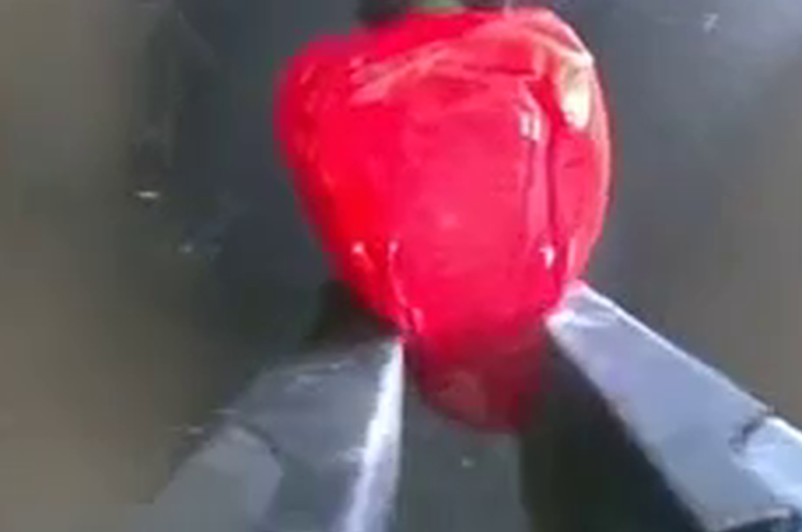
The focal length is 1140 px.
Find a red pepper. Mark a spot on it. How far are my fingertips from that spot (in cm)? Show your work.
Where the fingertips would meet: pixel (479, 325), depth ≈ 10.9 cm
Red pepper: pixel (439, 124), depth ≈ 9.6 cm
Forward = object depth - fingertip depth = 9.6 - 10.9 = -1.3 cm
Right of the fingertips ≈ -0.5 cm
Down from the fingertips ≈ -1.9 cm
Distance = √(forward² + right² + down²) = √((-1.3)² + (-0.5)² + (-1.9)²) = 2.4 cm
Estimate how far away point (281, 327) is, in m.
0.201
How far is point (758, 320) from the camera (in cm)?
22.2
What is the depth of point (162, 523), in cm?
6.2
